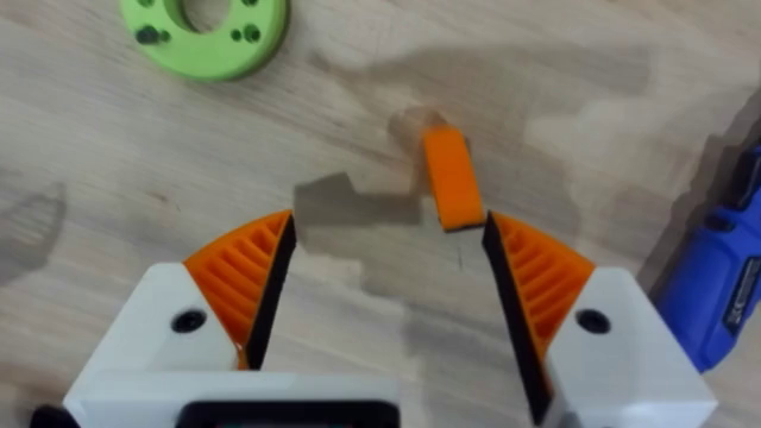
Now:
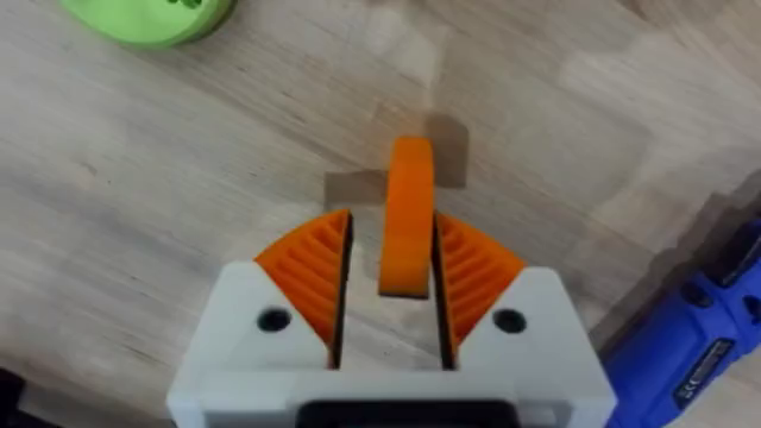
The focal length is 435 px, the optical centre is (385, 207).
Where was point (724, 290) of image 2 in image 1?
[742, 213]
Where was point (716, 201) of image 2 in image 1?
[714, 143]
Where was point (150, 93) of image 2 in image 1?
[213, 123]
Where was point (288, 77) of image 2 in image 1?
[328, 92]
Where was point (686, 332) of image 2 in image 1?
[720, 259]
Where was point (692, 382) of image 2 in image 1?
[738, 305]
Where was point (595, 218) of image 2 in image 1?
[611, 175]
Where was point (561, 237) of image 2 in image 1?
[585, 197]
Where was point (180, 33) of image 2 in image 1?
[241, 63]
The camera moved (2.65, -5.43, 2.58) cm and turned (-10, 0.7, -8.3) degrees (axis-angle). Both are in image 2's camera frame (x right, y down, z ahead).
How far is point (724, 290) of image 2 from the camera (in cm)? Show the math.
Match in image 1: (742, 213)
Lens distortion: small
With the camera's turn undone = (742, 213) rotated by (10, -0.7, 8.3) degrees = (735, 188)
Parallax in y = 188 - 290 = -102 px
Pixels from centre = 188 - 207 = -19 px
Depth = (focal length * move down - pixels from centre * move ahead) / parallax = (435 * (-5.43) - (-19) * 2.58) / (-102) = (-2362.05 - (-49.02)) / (-102) = -2313.03 / (-102) = 22.7 cm
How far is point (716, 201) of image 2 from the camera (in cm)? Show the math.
Match in image 1: (714, 143)
Lens distortion: small
With the camera's turn undone = (714, 143) rotated by (10, -0.7, 8.3) degrees = (728, 114)
Parallax in y = 114 - 201 = -87 px
Pixels from centre = 114 - 207 = -93 px
Depth = (focal length * move down - pixels from centre * move ahead) / parallax = (435 * (-5.43) - (-93) * 2.58) / (-87) = (-2362.05 - (-239.94)) / (-87) = -2122.11 / (-87) = 24.4 cm
